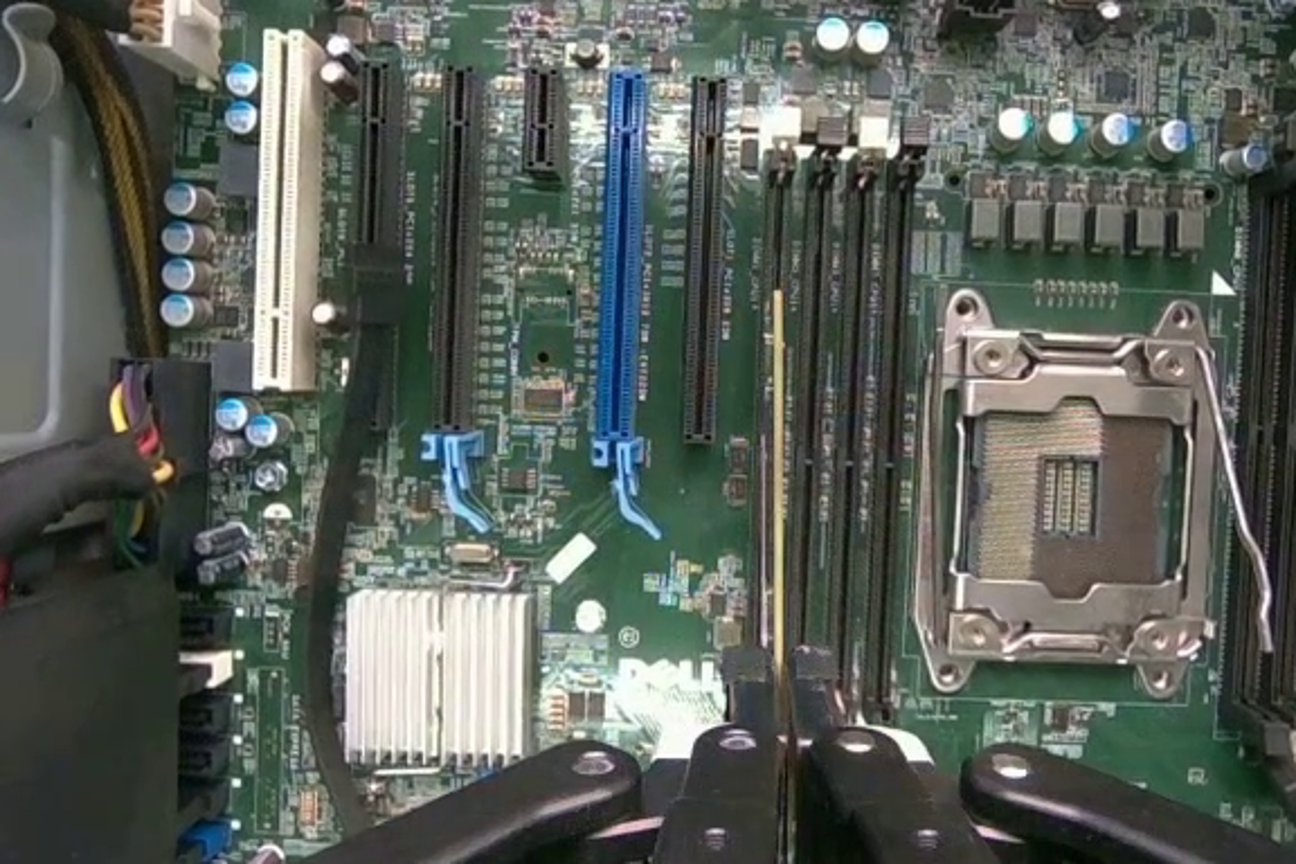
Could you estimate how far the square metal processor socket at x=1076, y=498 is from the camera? 22.6 cm
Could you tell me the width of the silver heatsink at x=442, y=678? 4.6 cm
